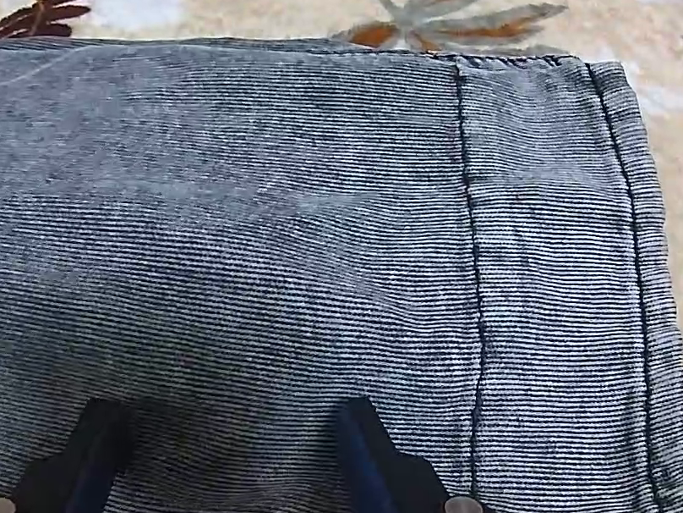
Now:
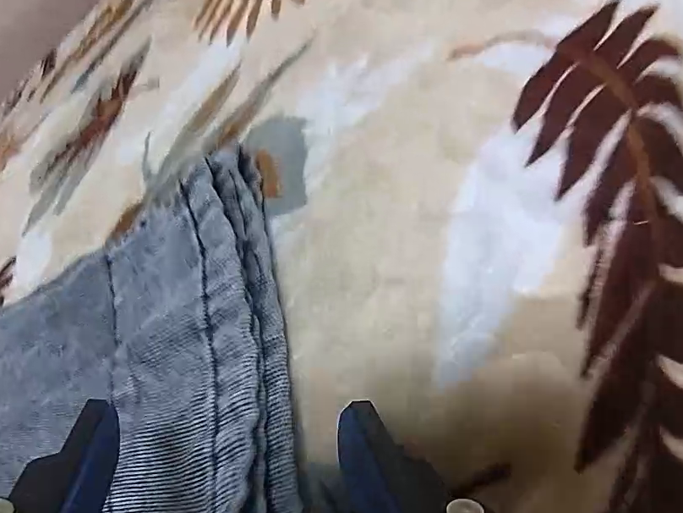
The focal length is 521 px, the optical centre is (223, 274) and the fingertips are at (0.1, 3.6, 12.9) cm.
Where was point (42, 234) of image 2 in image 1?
out of view
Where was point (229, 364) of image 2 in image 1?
[652, 269]
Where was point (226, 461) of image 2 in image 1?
[661, 361]
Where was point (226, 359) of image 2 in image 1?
[649, 263]
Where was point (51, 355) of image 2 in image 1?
[298, 141]
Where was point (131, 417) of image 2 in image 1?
[514, 278]
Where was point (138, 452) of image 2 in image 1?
[526, 324]
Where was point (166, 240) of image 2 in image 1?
[538, 105]
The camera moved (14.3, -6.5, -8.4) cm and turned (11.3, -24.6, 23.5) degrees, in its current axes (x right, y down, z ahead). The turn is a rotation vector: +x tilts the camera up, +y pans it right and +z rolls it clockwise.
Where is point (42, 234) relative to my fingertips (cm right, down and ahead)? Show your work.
In image 1: out of view, so can't triangulate
Estimated depth ~ 33.4 cm
Right of the camera ~ -12.1 cm
Down from the camera ~ -2.7 cm
From the fingertips = (right, down, depth) - fingertips = (-12.1, -2.7, 33.4) - (0.1, 3.6, 12.9) = (-12.2, -6.3, 20.5) cm
Would closing now pinch that exact spot? no
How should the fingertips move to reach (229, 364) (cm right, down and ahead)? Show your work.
In image 1: (652, 269)
Lens distortion: too large to triangulate
Estimated depth ~ 13.7 cm
Right of the camera = (x - centre x) * depth / focal length = (229 - 223) * 13.7 / 521 = 0.2 cm
Down from the camera = (y - centre y) * depth / focal length = (364 - 274) * 13.7 / 521 = 2.4 cm
From the fingertips = (right, down, depth) - fingertips = (0.2, 2.4, 13.7) - (0.1, 3.6, 12.9) = (0.1, -1.2, 0.8) cm
Would closing now pinch that exact spot? maybe
